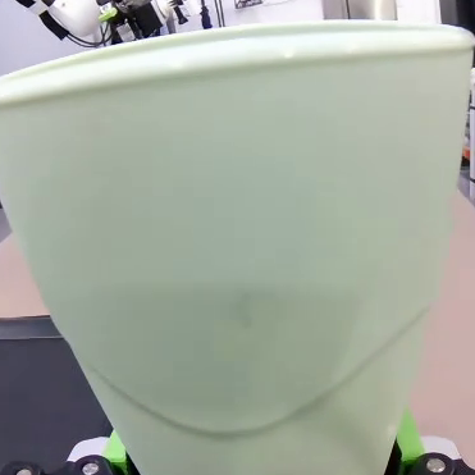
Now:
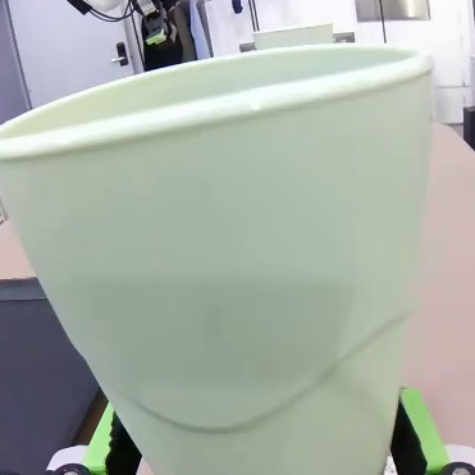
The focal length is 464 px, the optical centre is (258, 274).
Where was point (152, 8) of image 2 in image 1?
[132, 36]
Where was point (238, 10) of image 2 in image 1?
[208, 28]
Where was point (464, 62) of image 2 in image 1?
hidden
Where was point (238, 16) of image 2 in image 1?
[208, 34]
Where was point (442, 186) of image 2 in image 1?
hidden
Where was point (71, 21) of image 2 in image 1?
[41, 39]
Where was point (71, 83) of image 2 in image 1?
hidden
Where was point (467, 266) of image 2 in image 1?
[451, 300]
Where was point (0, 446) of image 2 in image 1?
out of view
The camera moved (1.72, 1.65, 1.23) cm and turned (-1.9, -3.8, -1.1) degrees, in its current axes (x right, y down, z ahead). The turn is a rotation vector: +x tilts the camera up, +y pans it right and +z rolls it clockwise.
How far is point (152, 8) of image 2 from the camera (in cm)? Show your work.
Same point in image 1: (132, 36)
Lens distortion: too large to triangulate
Depth by eye: about 62.2 cm
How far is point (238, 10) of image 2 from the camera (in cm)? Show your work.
Same point in image 1: (208, 28)
Lens distortion: too large to triangulate
Depth by eye: about 329.8 cm
